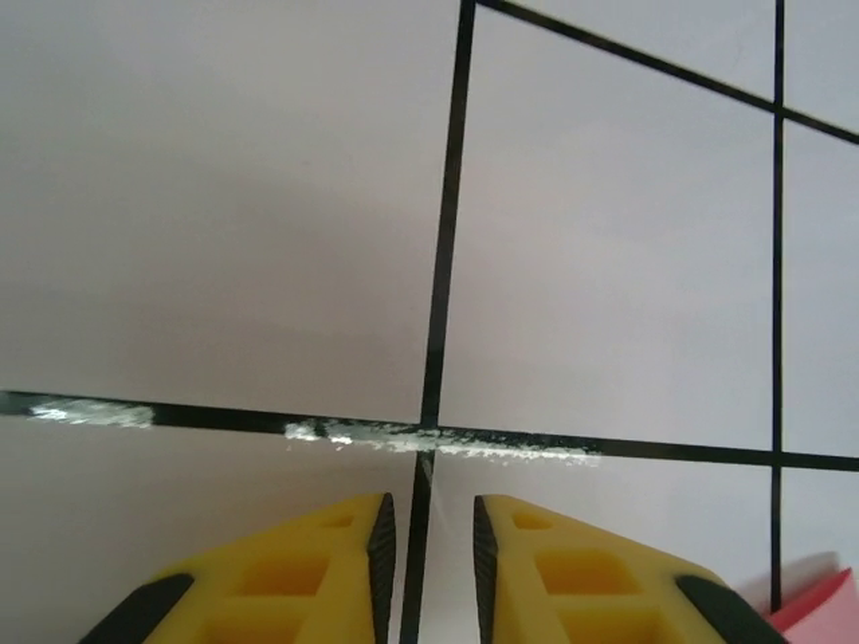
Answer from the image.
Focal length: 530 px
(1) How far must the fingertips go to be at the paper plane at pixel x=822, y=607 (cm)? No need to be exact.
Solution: 12
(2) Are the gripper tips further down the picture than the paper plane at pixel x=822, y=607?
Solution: no
